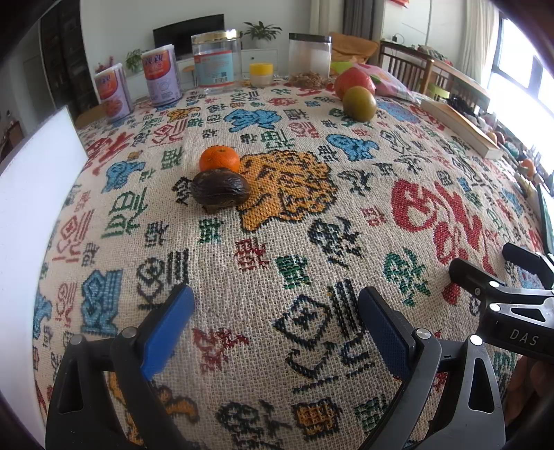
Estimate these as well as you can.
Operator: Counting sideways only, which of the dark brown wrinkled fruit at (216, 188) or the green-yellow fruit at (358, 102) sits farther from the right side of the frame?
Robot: The dark brown wrinkled fruit.
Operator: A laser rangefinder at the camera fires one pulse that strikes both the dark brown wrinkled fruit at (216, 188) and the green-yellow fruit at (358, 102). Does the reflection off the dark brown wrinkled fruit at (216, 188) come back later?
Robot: No.
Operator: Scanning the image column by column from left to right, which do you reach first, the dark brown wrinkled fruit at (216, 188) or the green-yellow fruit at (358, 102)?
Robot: The dark brown wrinkled fruit.
